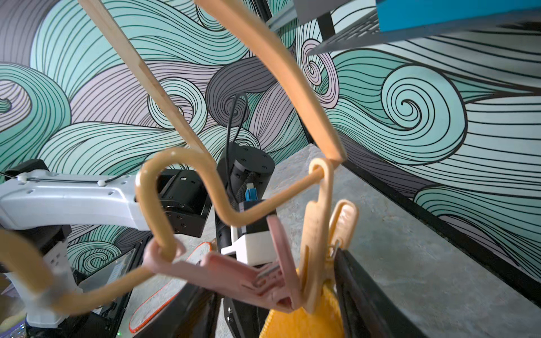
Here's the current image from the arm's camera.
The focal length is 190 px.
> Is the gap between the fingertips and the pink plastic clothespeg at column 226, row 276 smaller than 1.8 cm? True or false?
false
